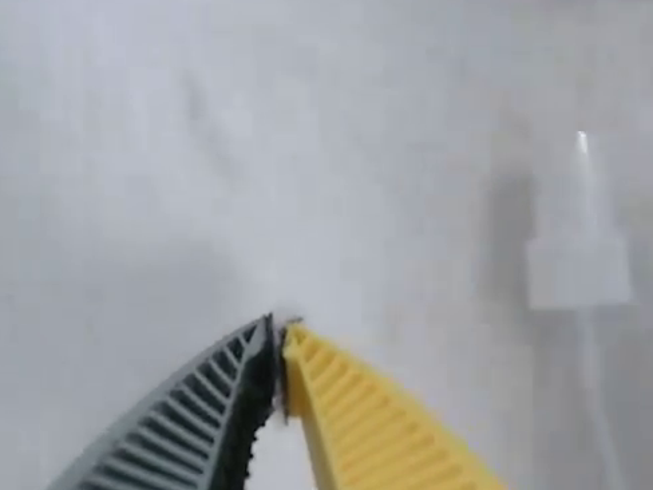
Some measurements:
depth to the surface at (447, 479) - 8.9 centimetres
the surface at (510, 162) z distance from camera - 16.4 centimetres
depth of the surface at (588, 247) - 16.3 centimetres
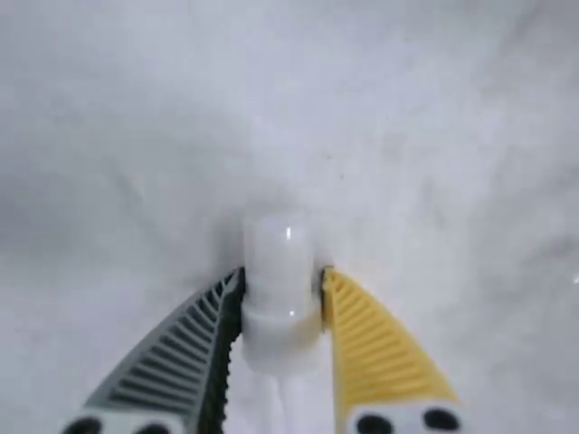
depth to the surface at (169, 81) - 11.4 centimetres
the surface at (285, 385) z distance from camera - 14.5 centimetres
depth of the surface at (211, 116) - 11.7 centimetres
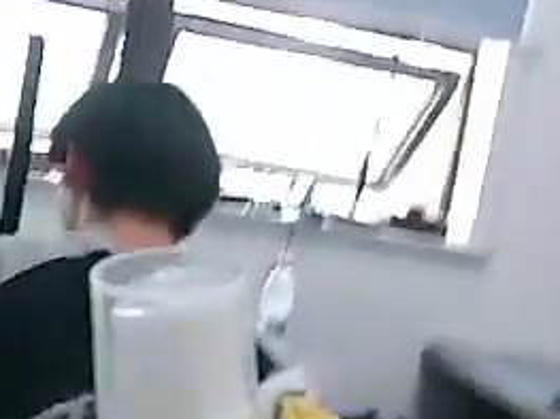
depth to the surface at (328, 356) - 205.0 centimetres
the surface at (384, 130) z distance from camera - 191.1 centimetres
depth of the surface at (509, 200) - 209.9 centimetres
